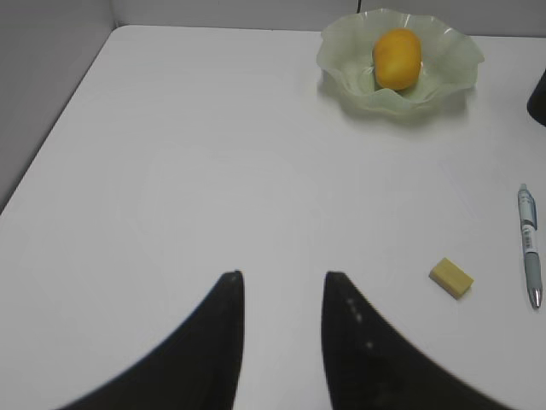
I'd like the distance from the camera to the spot at (182, 237). Round it. Answer in a sentence. Answer: The camera is 42 centimetres from the spot at (182, 237).
Do you think the spot at (373, 175) or the spot at (273, 287) is closer to the camera? Answer in a sentence. Answer: That's the spot at (273, 287).
What is the distance between the camera and the spot at (335, 377)? Round it. Answer in a sentence. Answer: The camera is 10 centimetres from the spot at (335, 377).
Is the spot at (80, 141) located more distant from the camera compared to the spot at (440, 219)? Answer: yes
